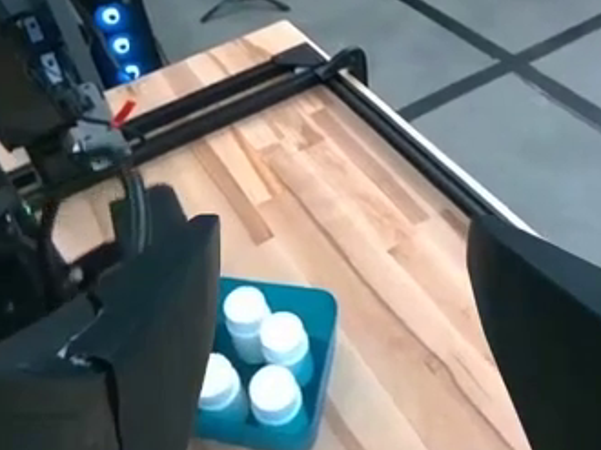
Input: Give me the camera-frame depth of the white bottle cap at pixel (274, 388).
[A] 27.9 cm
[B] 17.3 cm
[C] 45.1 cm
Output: [C]
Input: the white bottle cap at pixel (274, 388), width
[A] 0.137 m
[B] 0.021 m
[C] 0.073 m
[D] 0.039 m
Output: [D]
